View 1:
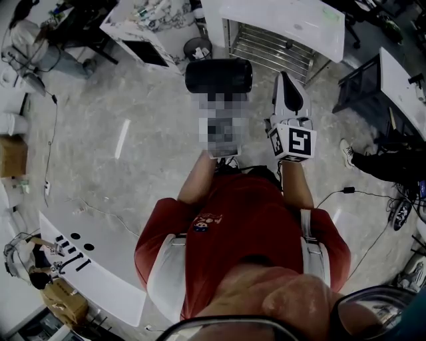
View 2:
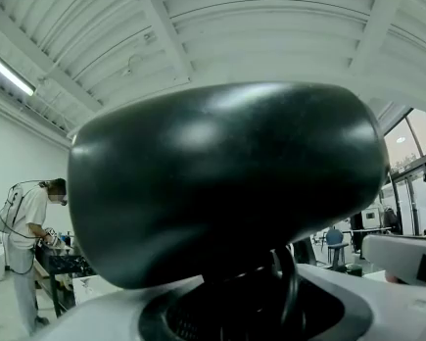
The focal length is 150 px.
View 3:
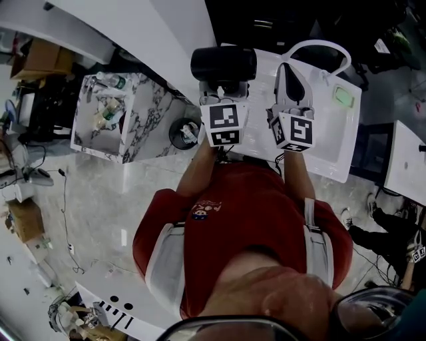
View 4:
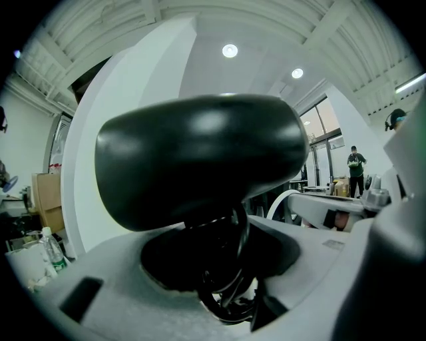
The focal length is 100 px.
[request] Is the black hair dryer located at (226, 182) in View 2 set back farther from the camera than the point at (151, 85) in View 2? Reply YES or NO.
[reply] NO
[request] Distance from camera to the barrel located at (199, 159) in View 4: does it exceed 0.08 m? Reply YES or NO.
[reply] NO
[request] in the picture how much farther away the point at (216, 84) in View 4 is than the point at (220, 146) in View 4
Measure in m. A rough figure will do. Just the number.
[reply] 3.9
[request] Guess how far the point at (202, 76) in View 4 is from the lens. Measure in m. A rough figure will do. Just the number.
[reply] 3.5
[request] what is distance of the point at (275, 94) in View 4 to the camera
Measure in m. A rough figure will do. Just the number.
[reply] 4.0
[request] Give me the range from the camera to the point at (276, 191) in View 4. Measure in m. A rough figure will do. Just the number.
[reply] 0.7
